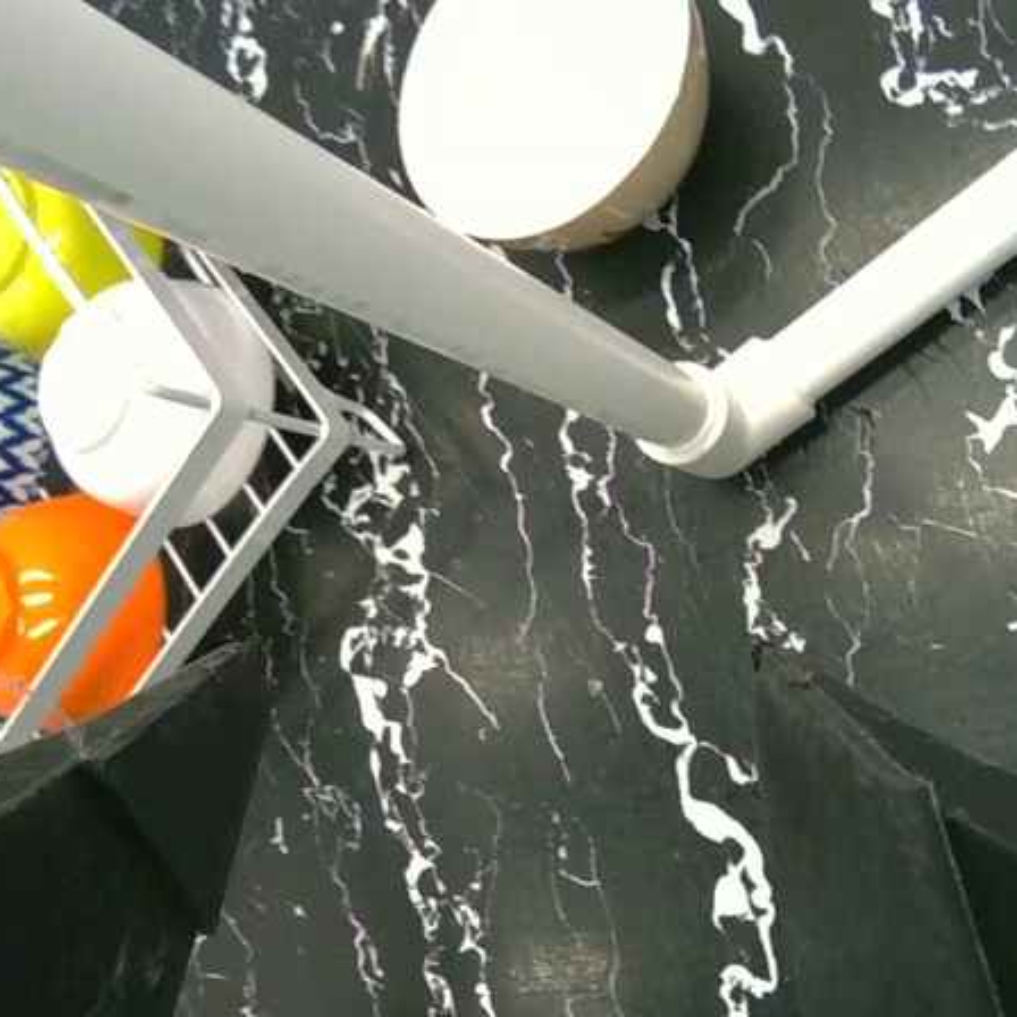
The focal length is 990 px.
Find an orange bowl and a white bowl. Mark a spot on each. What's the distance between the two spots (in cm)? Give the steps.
Orange bowl: pixel (19, 580), depth: about 41.9 cm
White bowl: pixel (555, 91), depth: about 33.6 cm
Gap in the image plane: about 28.5 cm
Depth gap = 41.9 - 33.6 = 8.3 cm
Total distance = sqrt(gap in the image plane^2 + depth gap^2) = sqrt(28.5^2 + 8.3^2) = 29.7 cm
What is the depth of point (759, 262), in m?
0.359
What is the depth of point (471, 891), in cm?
40.3
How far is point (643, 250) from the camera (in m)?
0.384
